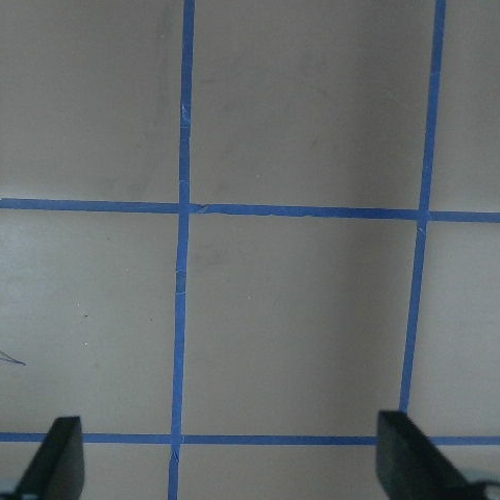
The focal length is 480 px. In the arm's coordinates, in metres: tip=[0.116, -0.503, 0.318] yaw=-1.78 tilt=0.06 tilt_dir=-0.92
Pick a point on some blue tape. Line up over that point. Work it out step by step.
Blue tape: pixel (423, 205)
Going straight down, the gripper lands at: (191, 286)
Error right in the image ≈ 0.230 m
Error up in the image ≈ 0.076 m
Image right, in the arm's axes = (cos(yaw), sin(yaw)) = (cos(-1.78), sin(-1.78)) = (-0.208, -0.978)
Image up, in the arm's axes = (-sin(yaw), cos(yaw)) = (0.978, -0.208)
Move = error right × image right + error up × image up = 0.230 × (-0.208, -0.978) + 0.076 × (0.978, -0.208) = (0.026, -0.241) m
New position = tip + move = (0.116, -0.503) + (0.026, -0.241) = (0.142, -0.744) m
Length of the move = √(0.026² + (-0.241)²) = 0.242 m
Lined up before the move (within 0.02 m)? 0.242 ≥ 0.02, so no
